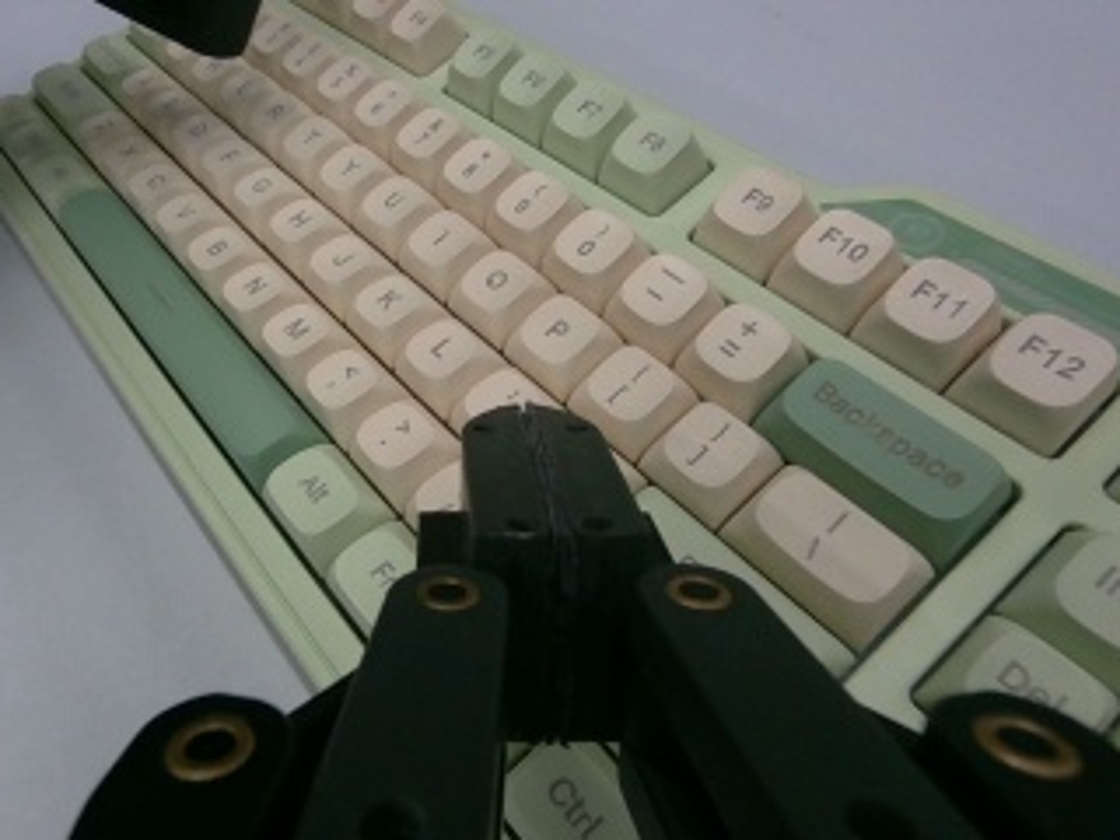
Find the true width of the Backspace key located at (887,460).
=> 0.7 inches.
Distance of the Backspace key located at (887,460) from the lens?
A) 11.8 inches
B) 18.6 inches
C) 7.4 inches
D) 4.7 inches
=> D
